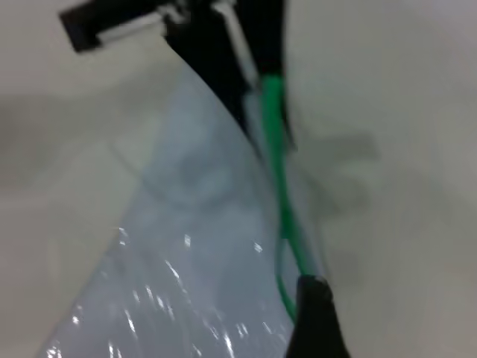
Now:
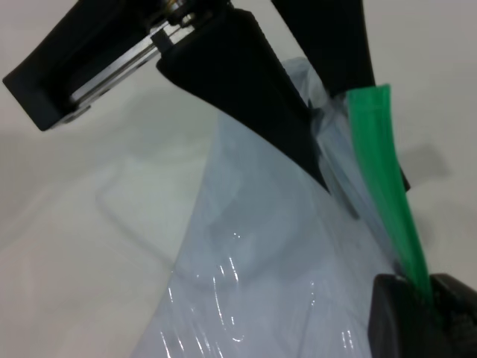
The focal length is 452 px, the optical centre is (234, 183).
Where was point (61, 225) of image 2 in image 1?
[81, 215]
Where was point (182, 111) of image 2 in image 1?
[202, 124]
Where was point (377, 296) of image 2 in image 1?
on the gripper
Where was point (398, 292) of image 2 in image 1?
on the gripper
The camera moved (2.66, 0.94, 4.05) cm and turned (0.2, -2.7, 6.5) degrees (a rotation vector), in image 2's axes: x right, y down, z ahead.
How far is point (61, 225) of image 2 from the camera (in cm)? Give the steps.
Same point in image 1: (81, 215)
Lens distortion: small
Corrected for the turn = (81, 215) rotated by (-0.2, 2.7, -6.5) degrees = (109, 232)
Disparity in x = 109 - 61 = 48 px
Pixels from centre = 109 - 234 = -125 px
Depth = (focal length * move right - pixels from centre * move ahead) / disparity = (452 * 2.66 - (-125) * 4.05) / 48 = (1202.32 - (-506.25)) / 48 = 1708.57 / 48 = 35.6 cm
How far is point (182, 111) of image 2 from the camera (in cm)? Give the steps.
Same point in image 1: (202, 124)
Lens distortion: small
Corrected for the turn = (202, 124) rotated by (-0.2, 2.7, -6.5) degrees = (217, 129)
Disparity in x = 217 - 182 = 35 px
Pixels from centre = 217 - 234 = -17 px
Depth = (focal length * move right - pixels from centre * move ahead) / disparity = (452 * 2.66 - (-17) * 4.05) / 35 = (1202.32 - (-68.85)) / 35 = 1271.17 / 35 = 36.3 cm
